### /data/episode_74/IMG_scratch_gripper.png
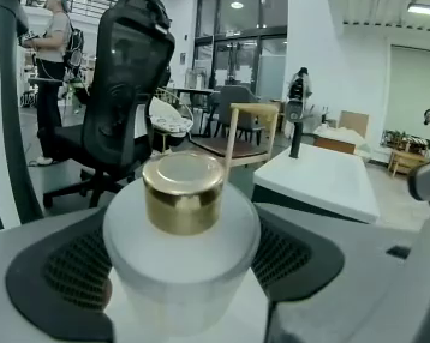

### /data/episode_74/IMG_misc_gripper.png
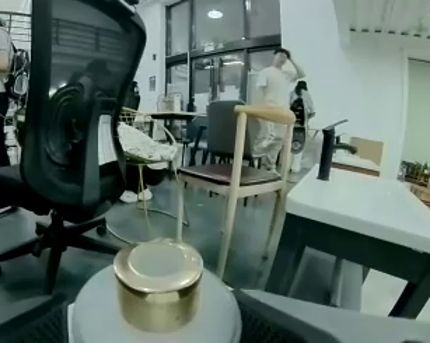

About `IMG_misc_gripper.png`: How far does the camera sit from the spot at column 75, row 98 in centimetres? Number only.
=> 51
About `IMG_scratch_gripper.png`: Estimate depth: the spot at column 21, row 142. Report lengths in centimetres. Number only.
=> 34
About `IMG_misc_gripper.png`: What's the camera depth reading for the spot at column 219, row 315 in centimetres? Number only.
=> 7
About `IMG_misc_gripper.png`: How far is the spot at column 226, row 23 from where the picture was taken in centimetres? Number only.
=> 475
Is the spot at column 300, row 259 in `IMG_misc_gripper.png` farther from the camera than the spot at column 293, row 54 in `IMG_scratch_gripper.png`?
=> No
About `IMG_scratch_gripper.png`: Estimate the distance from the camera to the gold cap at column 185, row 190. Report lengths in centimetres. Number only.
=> 5
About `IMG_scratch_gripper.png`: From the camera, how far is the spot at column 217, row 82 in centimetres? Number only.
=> 524
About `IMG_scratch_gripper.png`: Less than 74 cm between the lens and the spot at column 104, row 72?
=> Yes
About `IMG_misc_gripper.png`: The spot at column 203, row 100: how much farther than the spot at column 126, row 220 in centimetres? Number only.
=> 415
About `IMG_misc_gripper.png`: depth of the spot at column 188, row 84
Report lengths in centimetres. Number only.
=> 555
